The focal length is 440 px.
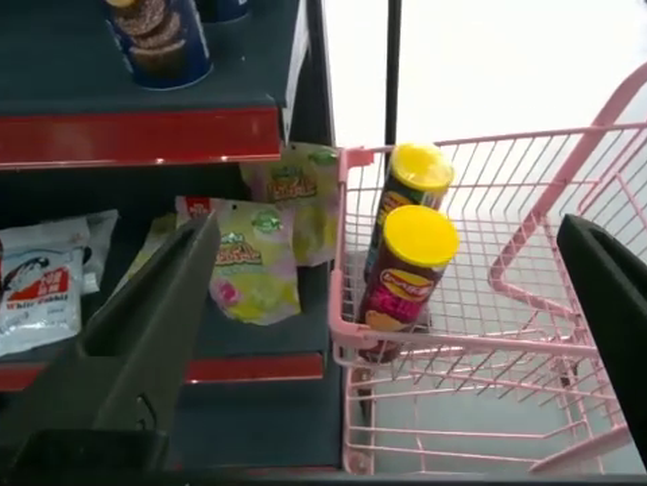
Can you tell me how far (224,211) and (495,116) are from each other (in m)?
1.783

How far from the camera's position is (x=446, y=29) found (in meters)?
2.532

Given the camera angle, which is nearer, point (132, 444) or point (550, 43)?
point (132, 444)

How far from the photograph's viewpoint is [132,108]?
34.6 centimetres

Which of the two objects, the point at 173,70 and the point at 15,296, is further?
the point at 15,296

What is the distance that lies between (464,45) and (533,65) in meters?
0.390

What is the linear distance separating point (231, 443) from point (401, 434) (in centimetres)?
40.0

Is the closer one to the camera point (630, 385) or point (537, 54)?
point (630, 385)

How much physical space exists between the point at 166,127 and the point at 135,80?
5.2 centimetres

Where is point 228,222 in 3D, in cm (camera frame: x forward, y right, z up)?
(60.9, -12.8, 2.8)

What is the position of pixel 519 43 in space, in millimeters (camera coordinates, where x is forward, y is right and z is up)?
(2439, 1114, 1132)

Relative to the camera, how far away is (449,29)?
99.65 inches

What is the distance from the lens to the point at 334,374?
1027 millimetres

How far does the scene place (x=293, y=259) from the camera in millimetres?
613

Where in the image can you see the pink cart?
[516, 338]

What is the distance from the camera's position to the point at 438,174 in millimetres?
451

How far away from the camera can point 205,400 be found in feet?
3.379

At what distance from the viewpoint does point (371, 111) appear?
1952 millimetres
